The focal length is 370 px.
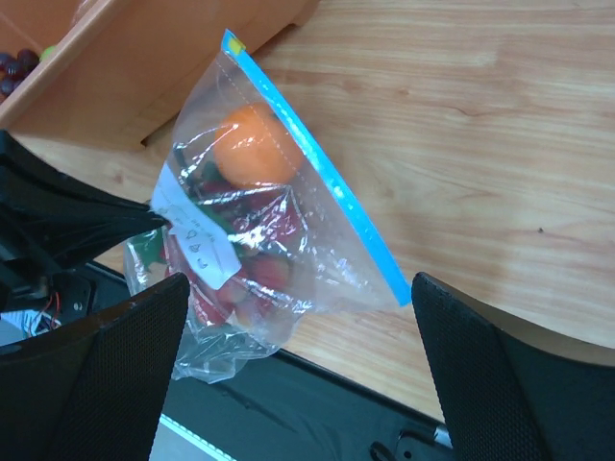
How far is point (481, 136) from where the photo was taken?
29.5cm

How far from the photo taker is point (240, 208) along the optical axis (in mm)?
278

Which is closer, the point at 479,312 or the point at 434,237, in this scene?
the point at 479,312

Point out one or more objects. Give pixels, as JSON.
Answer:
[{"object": "blue strip", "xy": [317, 163]}]

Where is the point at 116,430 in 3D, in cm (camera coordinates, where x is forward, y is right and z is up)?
(9.1, -4.6, -5.0)

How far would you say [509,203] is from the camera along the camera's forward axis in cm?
28.4

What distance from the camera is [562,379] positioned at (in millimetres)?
63

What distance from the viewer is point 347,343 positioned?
0.336 meters

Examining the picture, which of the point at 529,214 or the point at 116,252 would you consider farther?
the point at 116,252

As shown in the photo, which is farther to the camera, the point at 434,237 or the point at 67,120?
the point at 67,120

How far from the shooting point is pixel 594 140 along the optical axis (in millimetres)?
263

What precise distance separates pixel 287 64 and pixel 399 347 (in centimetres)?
29.2

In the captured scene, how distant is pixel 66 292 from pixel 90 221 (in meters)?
0.327

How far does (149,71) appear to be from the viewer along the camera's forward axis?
0.332m

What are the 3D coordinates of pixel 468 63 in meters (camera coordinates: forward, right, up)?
(0.302, 0.135, 0.136)

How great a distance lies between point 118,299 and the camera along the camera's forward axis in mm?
468

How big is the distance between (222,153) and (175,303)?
16.9cm

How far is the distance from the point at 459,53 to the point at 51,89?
0.337 metres
